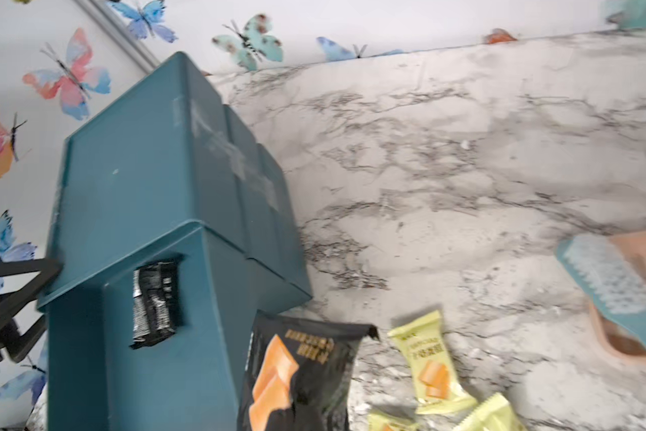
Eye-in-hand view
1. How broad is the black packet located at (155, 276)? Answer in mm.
42 millimetres, roughly.
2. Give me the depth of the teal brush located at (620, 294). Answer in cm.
The teal brush located at (620, 294) sits about 26 centimetres away.
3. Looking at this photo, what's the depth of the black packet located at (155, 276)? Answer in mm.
320 millimetres.
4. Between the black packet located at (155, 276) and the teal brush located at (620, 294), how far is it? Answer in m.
Around 0.39 metres, point to point.
